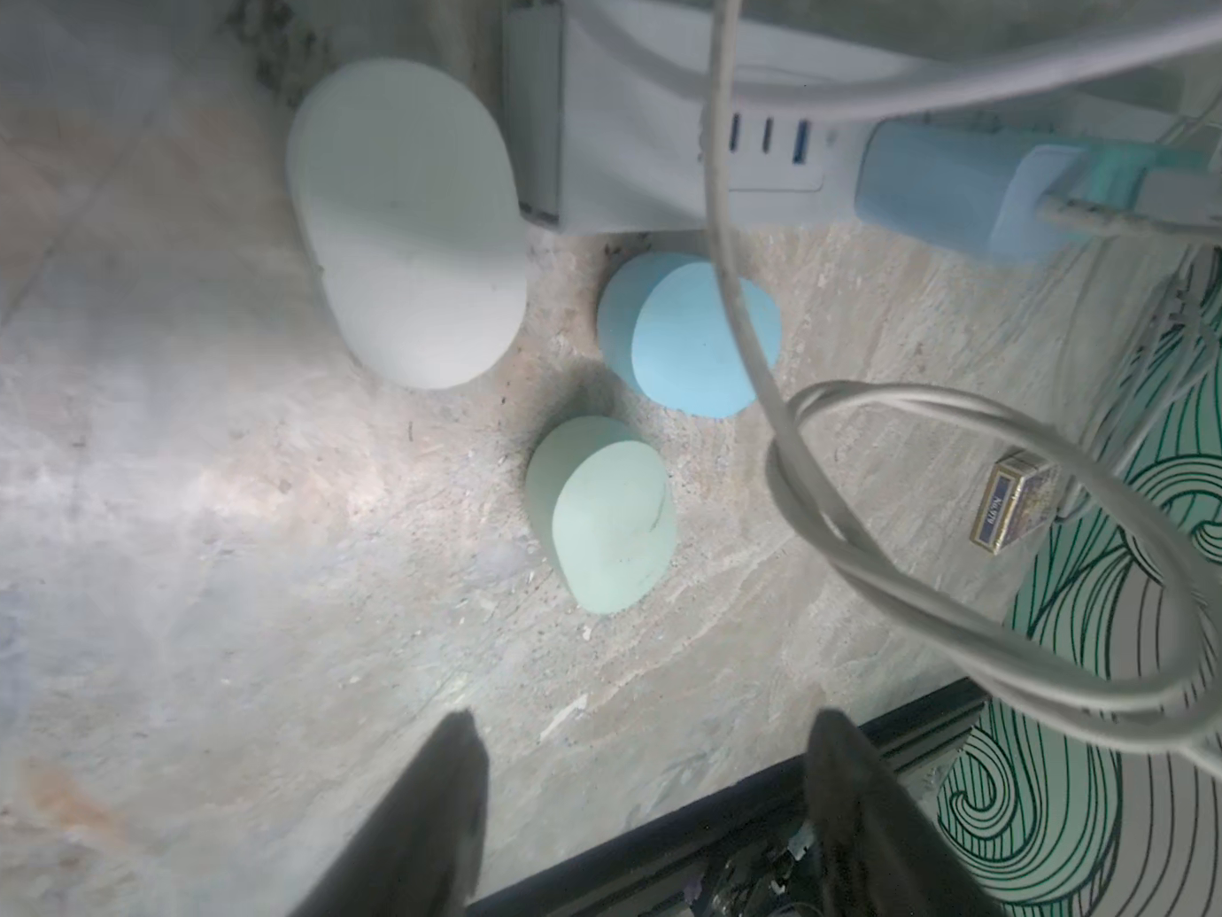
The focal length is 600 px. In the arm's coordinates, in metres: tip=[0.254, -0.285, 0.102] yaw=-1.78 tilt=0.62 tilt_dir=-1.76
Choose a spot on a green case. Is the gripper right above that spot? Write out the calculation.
Green case: pixel (606, 516)
Going straight down, the gripper lands at: (442, 463)
Offset right in the image ≈ 0.036 m
Offset up in the image ≈ -0.017 m
Image right, in the arm's axes = (cos(yaw), sin(yaw)) = (cos(-1.78), sin(-1.78)) = (-0.208, -0.978)
Image up, in the arm's axes = (-sin(yaw), cos(yaw)) = (0.978, -0.208)
Move = offset right * image right + offset up * image up = 0.036 * (-0.208, -0.978) + (-0.017) * (0.978, -0.208) = (-0.024, -0.032) m
Target = tip + move = (0.254, -0.285) + (-0.024, -0.032) = (0.230, -0.317) m
Length of the move = sqrt((-0.024)^2 + (-0.032)^2) = 0.040 m
Lined up (within 0.02 m)? 0.040 >= 0.02, so no
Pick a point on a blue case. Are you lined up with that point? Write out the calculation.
Blue case: pixel (694, 343)
Going straight down, the gripper lands at: (442, 463)
Offset right in the image ≈ 0.067 m
Offset up in the image ≈ 0.026 m
Image right, in the arm's axes = (cos(yaw), sin(yaw)) = (cos(-1.78), sin(-1.78)) = (-0.208, -0.978)
Image up, in the arm's axes = (-sin(yaw), cos(yaw)) = (0.978, -0.208)
Move = offset right * image right + offset up * image up = 0.067 * (-0.208, -0.978) + 0.026 * (0.978, -0.208) = (0.011, -0.071) m
Target = tip + move = (0.254, -0.285) + (0.011, -0.071) = (0.265, -0.356) m
Length of the move = sqrt(0.011^2 + (-0.071)^2) = 0.072 m
Lined up (within 0.02 m)? 0.072 >= 0.02, so no
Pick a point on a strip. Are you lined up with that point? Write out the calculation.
Strip: pixel (632, 157)
Going straight down, the gripper lands at: (442, 463)
Offset right in the image ≈ 0.043 m
Offset up in the image ≈ 0.073 m
Image right, in the arm's axes = (cos(yaw), sin(yaw)) = (cos(-1.78), sin(-1.78)) = (-0.208, -0.978)
Image up, in the arm's axes = (-sin(yaw), cos(yaw)) = (0.978, -0.208)
Move = offset right * image right + offset up * image up = 0.043 * (-0.208, -0.978) + 0.073 * (0.978, -0.208) = (0.062, -0.057) m
Target = tip + move = (0.254, -0.285) + (0.062, -0.057) = (0.316, -0.342) m
Length of the move = sqrt(0.062^2 + (-0.057)^2) = 0.084 m
Lined up (within 0.02 m)? 0.084 >= 0.02, so no
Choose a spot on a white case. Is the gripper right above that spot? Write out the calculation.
White case: pixel (411, 223)
Going straight down, the gripper lands at: (442, 463)
Offset right in the image ≈ -0.004 m
Offset up in the image ≈ 0.064 m
Image right, in the arm's axes = (cos(yaw), sin(yaw)) = (cos(-1.78), sin(-1.78)) = (-0.208, -0.978)
Image up, in the arm's axes = (-sin(yaw), cos(yaw)) = (0.978, -0.208)
Move = offset right * image right + offset up * image up = -0.004 * (-0.208, -0.978) + 0.064 * (0.978, -0.208) = (0.063, -0.009) m
Target = tip + move = (0.254, -0.285) + (0.063, -0.009) = (0.317, -0.294) m
Length of the move = sqrt(0.063^2 + (-0.009)^2) = 0.064 m
Lined up (within 0.02 m)? 0.064 >= 0.02, so no
